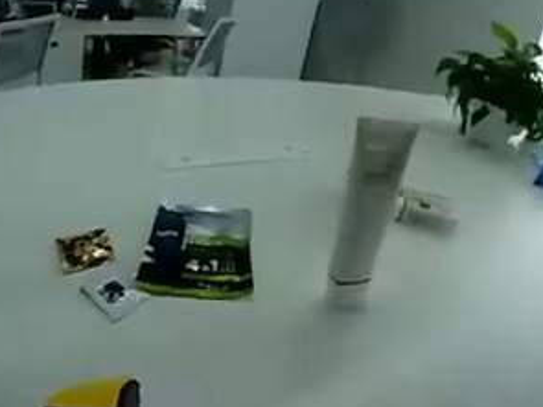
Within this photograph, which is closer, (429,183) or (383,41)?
(429,183)

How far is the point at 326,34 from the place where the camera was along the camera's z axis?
12.326 feet

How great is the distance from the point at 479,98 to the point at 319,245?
0.760 m

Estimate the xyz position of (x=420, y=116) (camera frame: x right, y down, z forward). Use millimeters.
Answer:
(463, -280, 1151)

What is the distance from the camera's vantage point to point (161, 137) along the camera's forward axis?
688mm

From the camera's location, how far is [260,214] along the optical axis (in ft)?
1.651

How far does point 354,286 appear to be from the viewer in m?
0.352

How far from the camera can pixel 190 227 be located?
17.64 inches

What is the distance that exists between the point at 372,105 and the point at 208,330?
0.995m

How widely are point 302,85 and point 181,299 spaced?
1038mm

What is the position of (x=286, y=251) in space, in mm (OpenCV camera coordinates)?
(16, 54, 439)

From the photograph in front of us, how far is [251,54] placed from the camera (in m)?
2.992

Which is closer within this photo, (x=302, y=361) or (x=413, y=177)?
(x=302, y=361)

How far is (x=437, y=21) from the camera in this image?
263.5 centimetres

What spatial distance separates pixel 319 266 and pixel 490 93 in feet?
2.615

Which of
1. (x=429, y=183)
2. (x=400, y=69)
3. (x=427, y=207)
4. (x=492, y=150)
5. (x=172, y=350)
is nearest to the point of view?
(x=172, y=350)

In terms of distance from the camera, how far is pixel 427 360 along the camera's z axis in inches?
12.24

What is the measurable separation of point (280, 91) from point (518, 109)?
0.674m

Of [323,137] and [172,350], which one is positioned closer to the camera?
[172,350]

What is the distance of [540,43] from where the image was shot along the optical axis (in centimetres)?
196.3

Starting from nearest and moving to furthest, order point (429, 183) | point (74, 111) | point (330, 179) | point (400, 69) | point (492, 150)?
point (330, 179) → point (429, 183) → point (74, 111) → point (492, 150) → point (400, 69)

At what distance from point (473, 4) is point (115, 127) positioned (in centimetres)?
273.5

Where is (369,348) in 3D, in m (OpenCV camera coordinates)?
(0.082, 0.130, 0.321)
